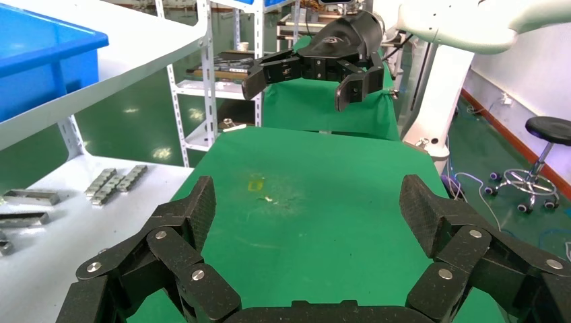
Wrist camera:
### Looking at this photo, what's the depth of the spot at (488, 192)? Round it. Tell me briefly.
83 inches.

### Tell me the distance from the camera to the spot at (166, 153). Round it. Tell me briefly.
Its depth is about 89 inches.

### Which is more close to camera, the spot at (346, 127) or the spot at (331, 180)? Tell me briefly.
The spot at (331, 180) is closer to the camera.

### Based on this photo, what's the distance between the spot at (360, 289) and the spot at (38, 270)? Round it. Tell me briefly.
They're about 24 inches apart.

